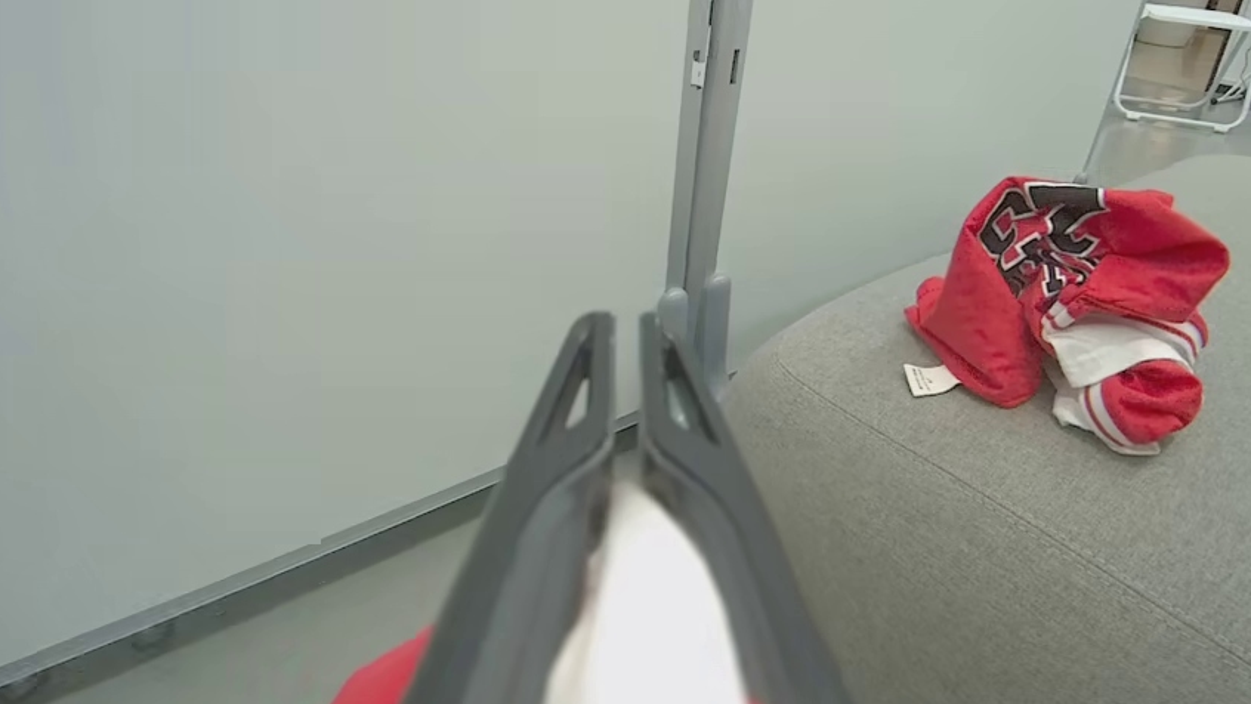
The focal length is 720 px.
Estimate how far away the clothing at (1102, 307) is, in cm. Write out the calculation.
Physical size ≈ 16.1 cm
Endpoints: (954, 249), (1203, 347)
Size in pixels = √((1203 - 954)² + (347 - 249)²) = 268 px
Distance = focal length × physical size / size in pixels = 720 × 16.1 / 268 = 43.3 cm
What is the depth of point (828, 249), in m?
0.973
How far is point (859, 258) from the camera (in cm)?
102.6
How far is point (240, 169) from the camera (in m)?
0.503
